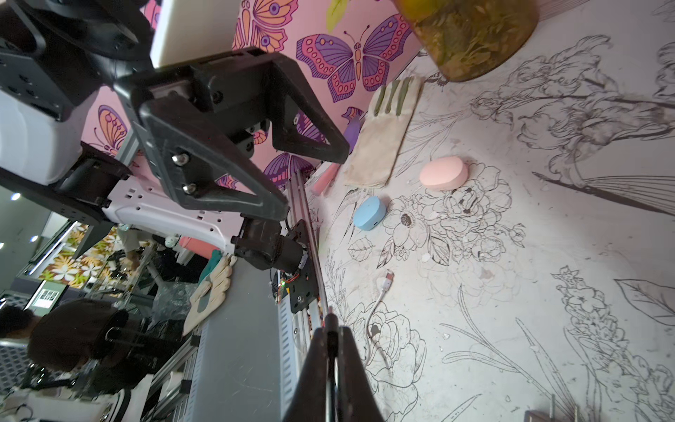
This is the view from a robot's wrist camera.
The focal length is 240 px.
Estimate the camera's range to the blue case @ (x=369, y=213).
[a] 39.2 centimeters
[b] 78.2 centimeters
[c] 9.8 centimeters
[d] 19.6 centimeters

a

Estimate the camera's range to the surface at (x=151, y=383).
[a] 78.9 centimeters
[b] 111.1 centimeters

a

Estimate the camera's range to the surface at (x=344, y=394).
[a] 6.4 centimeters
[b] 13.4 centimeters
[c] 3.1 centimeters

a

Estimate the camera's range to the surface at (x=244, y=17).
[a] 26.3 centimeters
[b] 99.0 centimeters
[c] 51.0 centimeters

c

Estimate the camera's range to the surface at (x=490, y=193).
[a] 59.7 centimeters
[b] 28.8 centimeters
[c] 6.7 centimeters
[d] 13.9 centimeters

b

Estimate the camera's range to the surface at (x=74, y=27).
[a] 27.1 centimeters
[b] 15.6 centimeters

b

